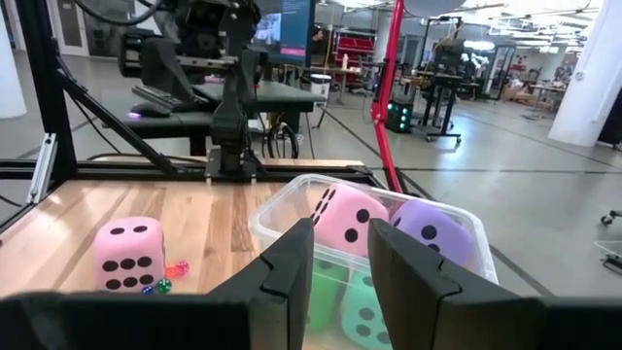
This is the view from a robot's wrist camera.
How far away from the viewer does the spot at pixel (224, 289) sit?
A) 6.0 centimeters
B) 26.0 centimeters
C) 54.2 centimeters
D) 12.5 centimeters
A
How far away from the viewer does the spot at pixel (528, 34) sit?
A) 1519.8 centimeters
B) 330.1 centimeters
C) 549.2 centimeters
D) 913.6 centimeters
C
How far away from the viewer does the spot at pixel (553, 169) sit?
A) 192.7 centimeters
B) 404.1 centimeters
B
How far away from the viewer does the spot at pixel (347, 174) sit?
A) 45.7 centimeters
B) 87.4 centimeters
B
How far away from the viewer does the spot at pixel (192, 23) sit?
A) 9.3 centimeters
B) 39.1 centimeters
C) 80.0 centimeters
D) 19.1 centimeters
B
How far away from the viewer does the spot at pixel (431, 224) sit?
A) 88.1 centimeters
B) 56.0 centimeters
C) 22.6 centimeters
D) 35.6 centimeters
D
